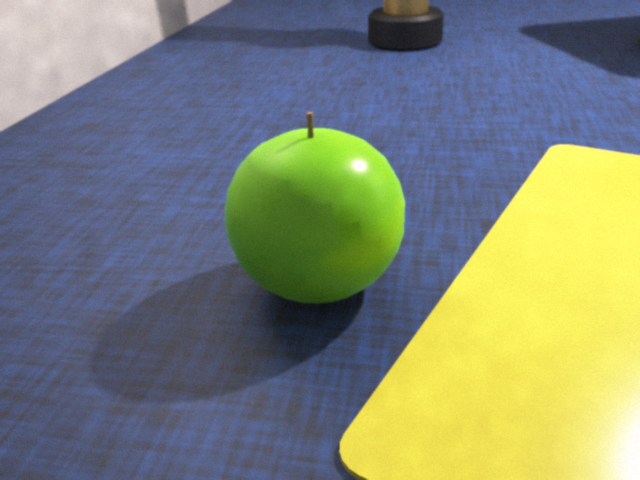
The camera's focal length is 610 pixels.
In this photo, does the surface at column 452, row 10 lie less than 100cm from the point the shot was taken from? (yes/no) -> Yes.
Estimate the distance that separates the surface at column 283, row 150 and the surface at column 351, row 147. Answer in a sentence. -> The distance separating the surface at column 283, row 150 and the surface at column 351, row 147 is roughly 2.7cm.
Tell which is farther away: the surface at column 322, row 239 or the surface at column 483, row 478. Answer in a sentence. -> Of the pair the surface at column 322, row 239 and the surface at column 483, row 478, the one farther out is the surface at column 322, row 239.
The surface at column 521, row 30 closer than the surface at column 283, row 150? (yes/no) -> No.
What's farther from the viewpoint: the surface at column 351, row 147 or the surface at column 438, row 37? Answer in a sentence. -> From the camera's viewpoint, the farther of the surface at column 351, row 147 and the surface at column 438, row 37 is the surface at column 438, row 37.
What is the Euclidean distance between the surface at column 452, row 10 and the surface at column 438, row 37? Answer in a sentence. -> Between the surface at column 452, row 10 and the surface at column 438, row 37, the distance is 21.2cm.
